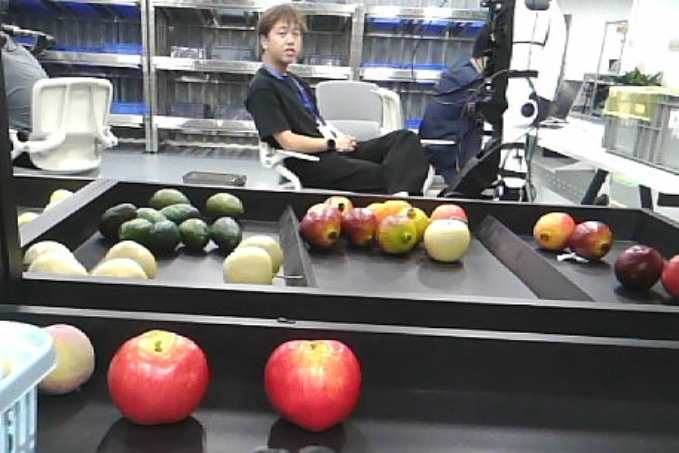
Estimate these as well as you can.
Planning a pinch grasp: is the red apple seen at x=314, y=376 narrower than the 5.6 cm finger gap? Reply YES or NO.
NO
